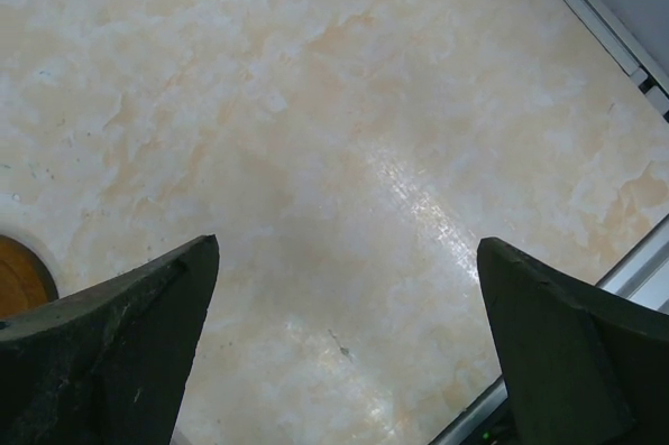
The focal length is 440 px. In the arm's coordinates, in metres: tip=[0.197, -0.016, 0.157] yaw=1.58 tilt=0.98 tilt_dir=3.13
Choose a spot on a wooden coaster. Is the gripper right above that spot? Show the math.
Wooden coaster: pixel (28, 288)
Going straight down, the gripper lands at: (343, 244)
Offset right in the picture ≈ -0.193 m
Offset up in the picture ≈ -0.028 m
Picture right, in the arm's axes = (cos(yaw), sin(yaw)) = (cos(1.58), sin(1.58)) = (-0.009, 1.000)
Picture up, in the arm's axes = (-sin(yaw), cos(yaw)) = (-1.000, -0.009)
Move = offset right · picture right + offset up · picture up = -0.193 · (-0.009, 1.000) + (-0.028) · (-1.000, -0.009) = (0.030, -0.193) m
New position = tip + move = (0.197, -0.016) + (0.030, -0.193) = (0.227, -0.209) m
Length of the move = √(0.030² + (-0.193)²) = 0.195 m
Lined up (within 0.02 m)? 0.195 ≥ 0.02, so no
